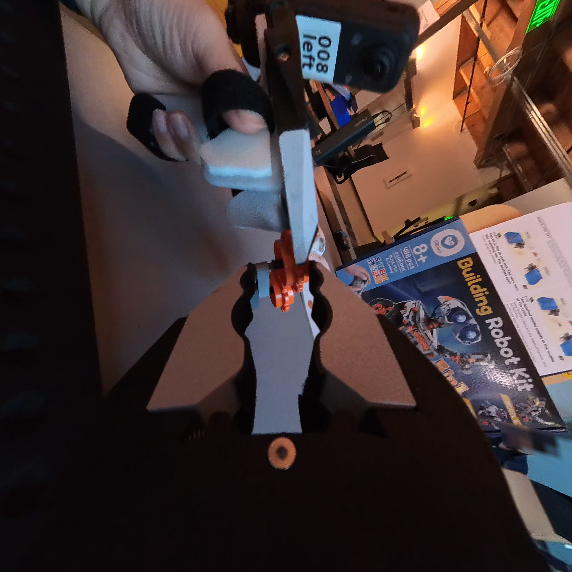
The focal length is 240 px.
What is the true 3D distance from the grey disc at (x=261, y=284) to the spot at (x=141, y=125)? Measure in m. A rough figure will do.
0.13 m
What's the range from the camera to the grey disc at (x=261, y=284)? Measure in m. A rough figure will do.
0.15 m
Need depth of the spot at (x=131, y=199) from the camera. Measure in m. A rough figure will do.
0.17 m
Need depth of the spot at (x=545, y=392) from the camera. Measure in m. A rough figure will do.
0.32 m
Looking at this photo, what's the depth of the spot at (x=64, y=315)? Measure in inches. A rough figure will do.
4 in
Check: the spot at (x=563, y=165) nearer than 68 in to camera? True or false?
false
